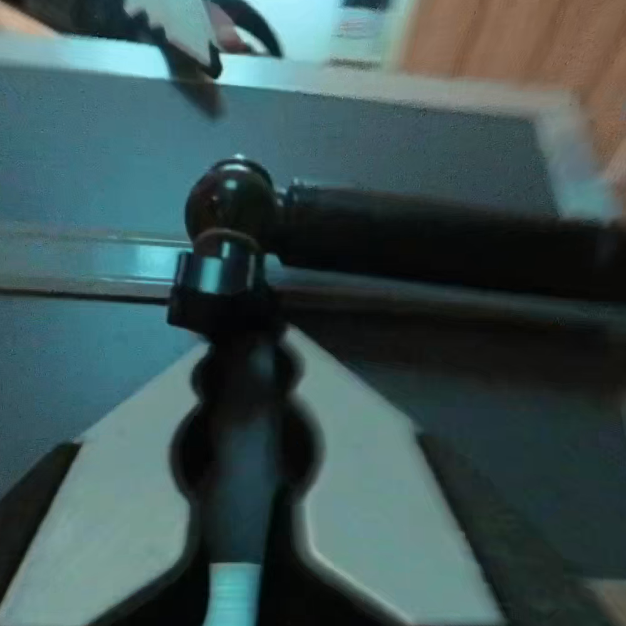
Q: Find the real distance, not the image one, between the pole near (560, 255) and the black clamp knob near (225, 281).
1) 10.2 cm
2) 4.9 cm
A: 1
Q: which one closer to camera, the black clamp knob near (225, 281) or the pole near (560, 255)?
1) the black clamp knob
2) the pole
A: 1
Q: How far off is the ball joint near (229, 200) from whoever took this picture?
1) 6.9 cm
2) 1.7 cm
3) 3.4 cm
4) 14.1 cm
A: 4
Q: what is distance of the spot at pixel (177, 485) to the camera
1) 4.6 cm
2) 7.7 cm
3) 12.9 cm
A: 2
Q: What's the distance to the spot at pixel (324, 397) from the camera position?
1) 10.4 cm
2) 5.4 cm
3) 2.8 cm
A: 1
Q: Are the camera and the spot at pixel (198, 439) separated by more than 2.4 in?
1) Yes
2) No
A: 1
